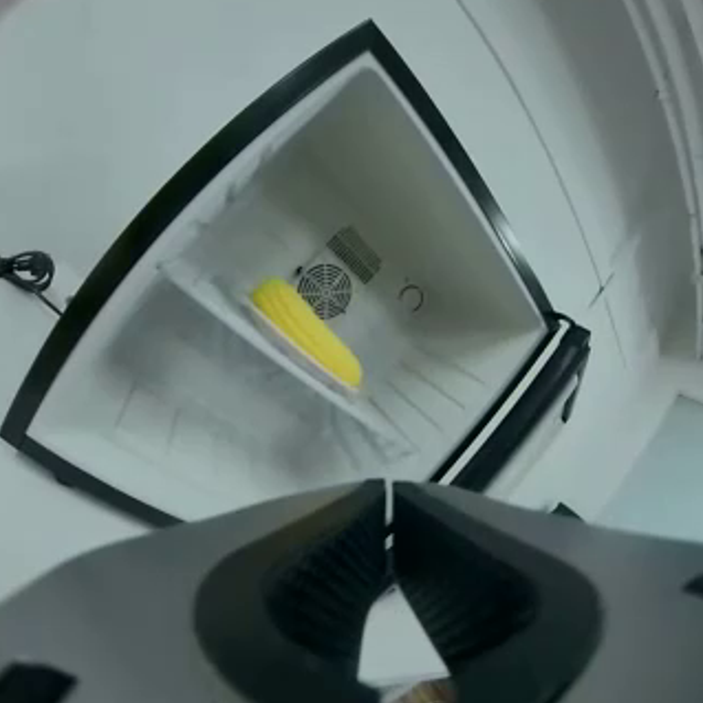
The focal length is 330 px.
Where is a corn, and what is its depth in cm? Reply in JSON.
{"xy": [307, 336], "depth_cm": 33.7}
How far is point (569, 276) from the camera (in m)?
1.437
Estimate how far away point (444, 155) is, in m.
0.271
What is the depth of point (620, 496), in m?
1.969
